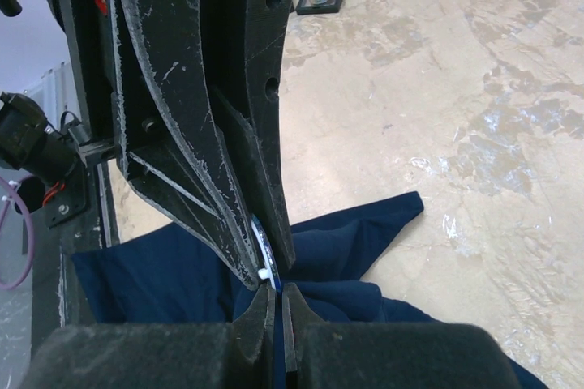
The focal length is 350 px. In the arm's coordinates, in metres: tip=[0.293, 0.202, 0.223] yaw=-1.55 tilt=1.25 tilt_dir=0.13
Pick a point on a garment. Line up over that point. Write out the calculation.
Garment: at (155, 279)
Where the gripper would land: (350, 340)
Error right in the image ≈ -0.217 m
Error up in the image ≈ 0.076 m
Image right, in the arm's axes = (cos(yaw), sin(yaw)) = (cos(-1.55), sin(-1.55)) = (0.021, -1.000)
Image up, in the arm's axes = (-sin(yaw), cos(yaw)) = (1.000, 0.021)
Move = error right · image right + error up · image up = -0.217 · (0.021, -1.000) + 0.076 · (1.000, 0.021) = (0.071, 0.219) m
Target = tip + move = (0.293, 0.202) + (0.071, 0.219) = (0.364, 0.421) m
Distance to move = √(0.071² + 0.219²) = 0.230 m
Already lined up (within 0.02 m)? 0.230 ≥ 0.02, so no
